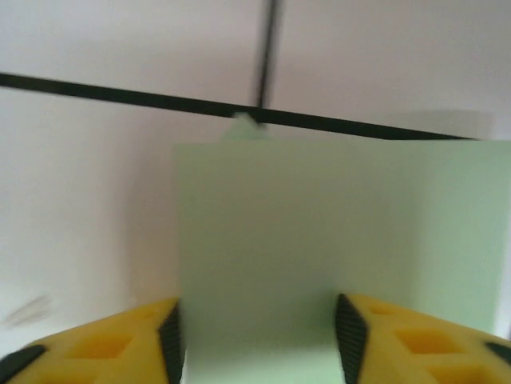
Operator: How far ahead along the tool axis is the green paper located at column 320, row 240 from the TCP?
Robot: 0.014 m
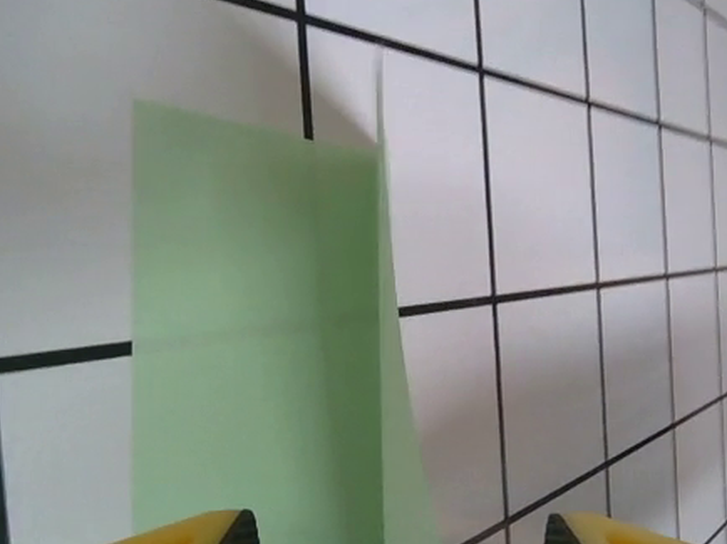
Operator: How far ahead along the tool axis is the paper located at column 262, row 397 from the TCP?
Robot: 0.099 m
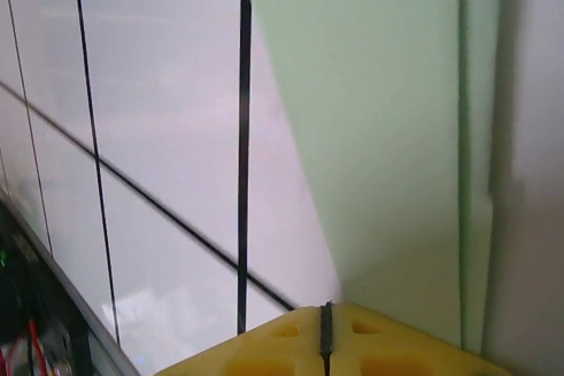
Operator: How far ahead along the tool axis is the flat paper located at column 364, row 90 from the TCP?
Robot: 0.007 m
